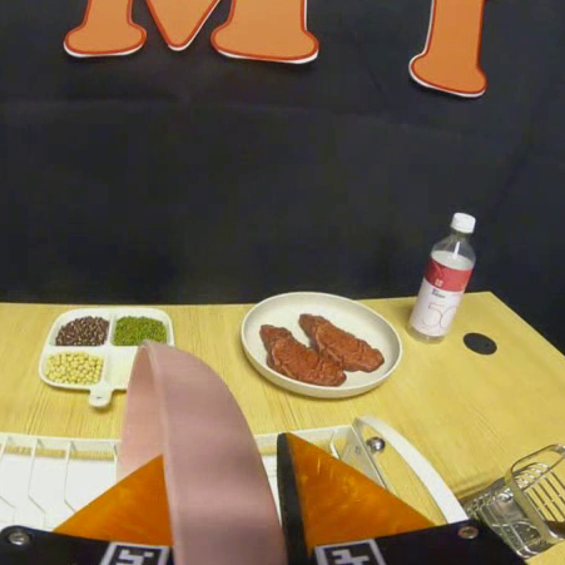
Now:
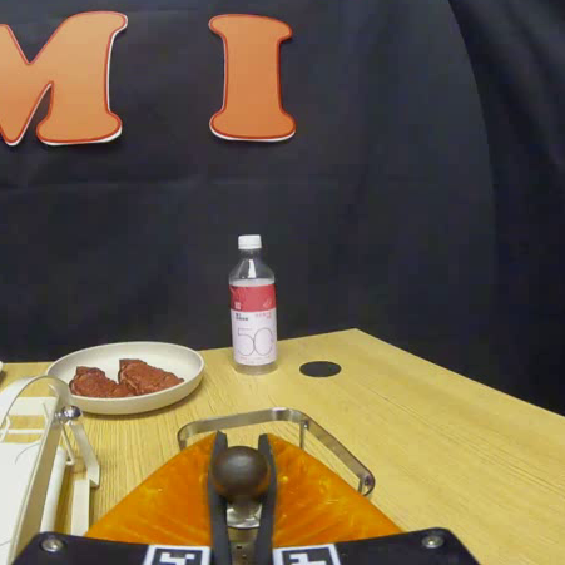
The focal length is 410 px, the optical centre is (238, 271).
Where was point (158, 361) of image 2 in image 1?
[343, 322]
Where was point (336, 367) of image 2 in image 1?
[492, 344]
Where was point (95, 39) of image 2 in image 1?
out of view
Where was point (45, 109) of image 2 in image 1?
[224, 14]
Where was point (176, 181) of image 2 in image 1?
[368, 121]
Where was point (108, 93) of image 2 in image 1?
[305, 9]
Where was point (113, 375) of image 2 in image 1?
[304, 339]
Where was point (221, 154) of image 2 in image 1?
[413, 99]
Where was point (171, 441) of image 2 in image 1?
[395, 428]
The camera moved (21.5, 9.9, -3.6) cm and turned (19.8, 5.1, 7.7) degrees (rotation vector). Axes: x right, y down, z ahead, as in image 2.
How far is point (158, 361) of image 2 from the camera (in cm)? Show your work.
Match in image 1: (343, 322)
Lens distortion: too large to triangulate
Estimated depth ~ 52.3 cm
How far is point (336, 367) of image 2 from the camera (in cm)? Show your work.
Match in image 1: (492, 344)
Lens distortion: too large to triangulate
Estimated depth ~ 50.5 cm
